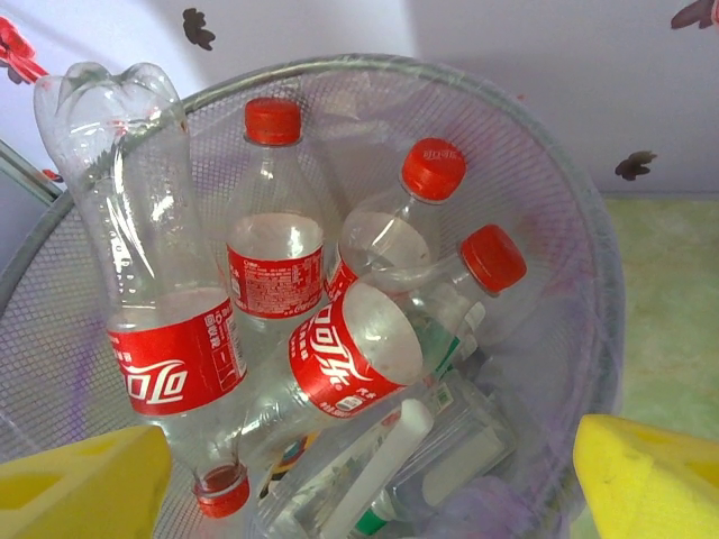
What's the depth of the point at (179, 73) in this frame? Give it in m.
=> Close to 0.483 m.
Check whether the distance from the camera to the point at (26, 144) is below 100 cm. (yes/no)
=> Yes.
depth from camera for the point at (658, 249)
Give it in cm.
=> It's roughly 41.9 cm from the lens.
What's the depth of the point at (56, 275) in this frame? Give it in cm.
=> Somewhere near 22.0 cm.
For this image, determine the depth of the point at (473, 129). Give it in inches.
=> It's 8.3 in away.
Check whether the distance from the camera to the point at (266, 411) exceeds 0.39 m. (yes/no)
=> No.
